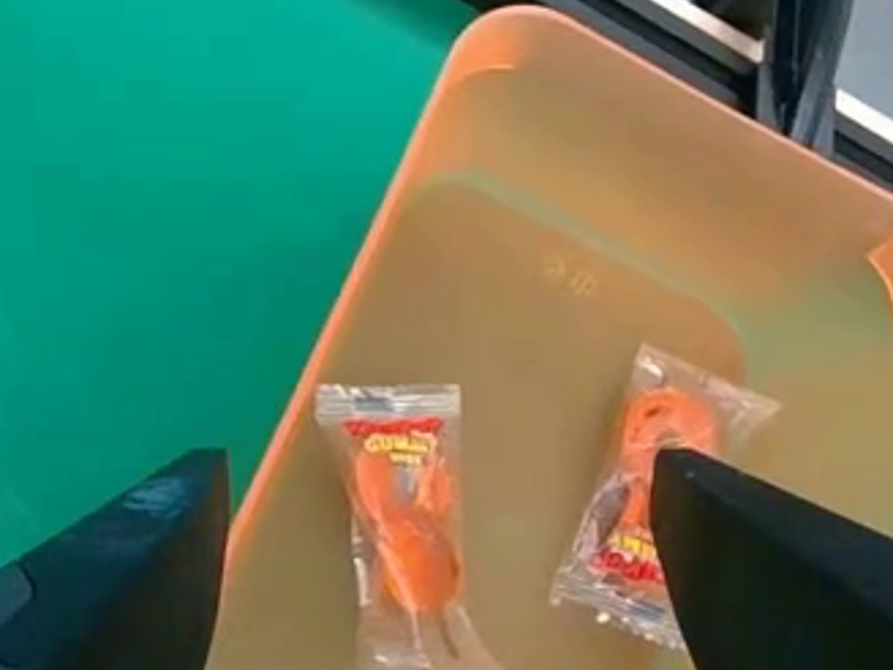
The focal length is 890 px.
Say whether the orange bin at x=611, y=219 is less than 200 mm from the pincer tips.

Yes

